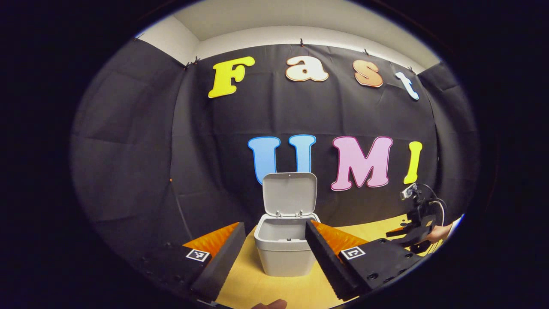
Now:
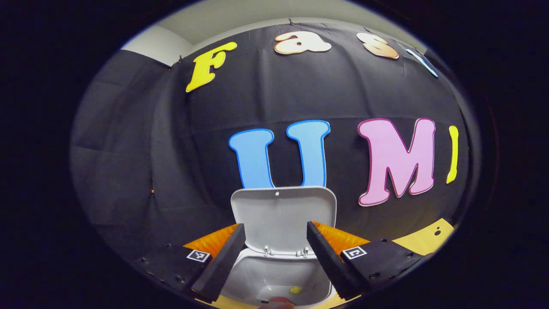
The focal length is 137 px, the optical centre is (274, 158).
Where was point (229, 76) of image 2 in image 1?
[249, 91]
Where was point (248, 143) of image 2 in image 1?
[262, 145]
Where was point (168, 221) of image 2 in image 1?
[184, 205]
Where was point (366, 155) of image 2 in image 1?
[336, 158]
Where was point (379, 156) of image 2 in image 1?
[345, 160]
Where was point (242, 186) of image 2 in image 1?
[255, 177]
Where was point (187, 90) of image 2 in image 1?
[209, 96]
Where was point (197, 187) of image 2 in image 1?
[214, 176]
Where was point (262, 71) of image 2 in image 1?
[275, 93]
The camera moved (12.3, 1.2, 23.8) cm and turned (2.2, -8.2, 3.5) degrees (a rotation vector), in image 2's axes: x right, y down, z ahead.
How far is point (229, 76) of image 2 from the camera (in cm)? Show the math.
In image 1: (249, 91)
Lens distortion: too large to triangulate
Depth by eye ≈ 47.1 cm
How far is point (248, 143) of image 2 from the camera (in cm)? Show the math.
In image 1: (262, 145)
Lens distortion: small
Corrected for the turn = (262, 145) rotated by (-2.2, 8.2, -3.5) degrees = (281, 150)
Shift in x = 281 - 248 = 33 px
Pixels from centre = 281 - 274 = 7 px
Depth = (focal length × move right - pixels from centre × move ahead) / shift = (137 × 12.3 - 7 × 23.8) / 33 = (1685.1 - 166.6) / 33 = 1518.5 / 33 = 46.0 cm
